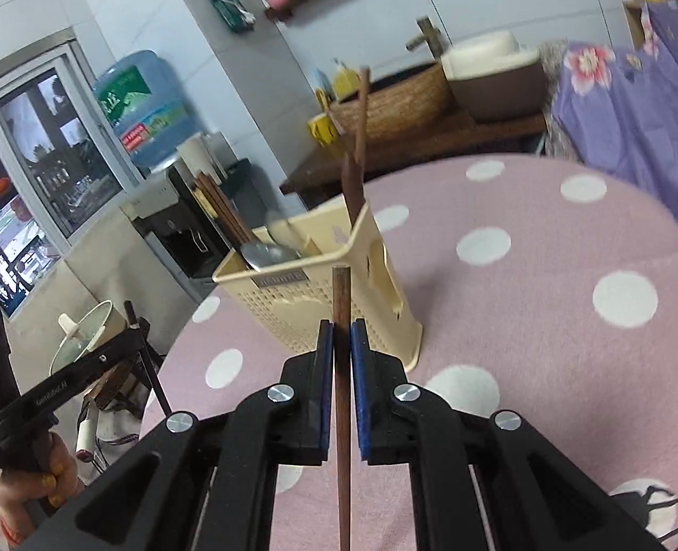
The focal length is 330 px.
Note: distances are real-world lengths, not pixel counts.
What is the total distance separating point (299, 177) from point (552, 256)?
2.639ft

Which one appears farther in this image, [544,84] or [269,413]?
[544,84]

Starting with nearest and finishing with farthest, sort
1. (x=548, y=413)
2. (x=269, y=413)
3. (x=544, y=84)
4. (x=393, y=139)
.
(x=269, y=413)
(x=548, y=413)
(x=544, y=84)
(x=393, y=139)

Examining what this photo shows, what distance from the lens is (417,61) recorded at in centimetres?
95.1

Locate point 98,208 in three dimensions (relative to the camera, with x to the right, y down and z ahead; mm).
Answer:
(-916, -232, 979)

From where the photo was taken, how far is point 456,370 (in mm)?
275

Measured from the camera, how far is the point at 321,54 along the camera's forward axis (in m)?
1.046

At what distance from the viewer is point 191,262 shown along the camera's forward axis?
1153 mm

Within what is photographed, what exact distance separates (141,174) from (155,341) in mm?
653

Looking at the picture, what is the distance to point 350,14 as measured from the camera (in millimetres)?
894

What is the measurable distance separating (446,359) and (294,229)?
0.610 feet

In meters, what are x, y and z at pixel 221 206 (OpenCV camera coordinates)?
(-0.115, -0.065, 0.299)

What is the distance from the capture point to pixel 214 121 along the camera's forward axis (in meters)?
0.972

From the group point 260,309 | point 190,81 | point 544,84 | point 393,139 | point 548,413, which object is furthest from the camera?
point 190,81

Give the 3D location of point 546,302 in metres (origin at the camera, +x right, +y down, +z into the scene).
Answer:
(0.200, 0.030, 0.272)

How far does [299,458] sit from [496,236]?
37.9cm

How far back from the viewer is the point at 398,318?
27.7cm

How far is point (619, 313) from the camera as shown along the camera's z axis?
0.702 feet

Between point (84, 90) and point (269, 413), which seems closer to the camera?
point (269, 413)

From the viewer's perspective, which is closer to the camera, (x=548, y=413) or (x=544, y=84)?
(x=548, y=413)

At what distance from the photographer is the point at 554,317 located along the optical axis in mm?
255

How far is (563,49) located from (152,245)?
4.864 feet

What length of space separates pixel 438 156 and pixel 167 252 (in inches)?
40.20
